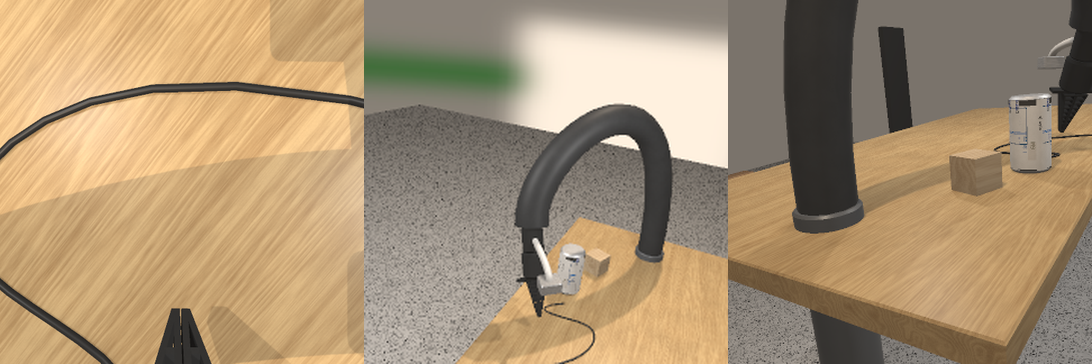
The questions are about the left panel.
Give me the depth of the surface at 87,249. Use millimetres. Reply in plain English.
The estimated depth of the surface at 87,249 from the camera is 158 millimetres.
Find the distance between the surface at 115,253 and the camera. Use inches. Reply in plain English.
Looking through the camera, the surface at 115,253 is about 6.2 inches away.
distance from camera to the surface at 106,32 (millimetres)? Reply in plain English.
The z-distance from the camera to the surface at 106,32 is 156 millimetres.
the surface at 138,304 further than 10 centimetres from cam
Yes
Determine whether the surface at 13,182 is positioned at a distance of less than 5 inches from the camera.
No
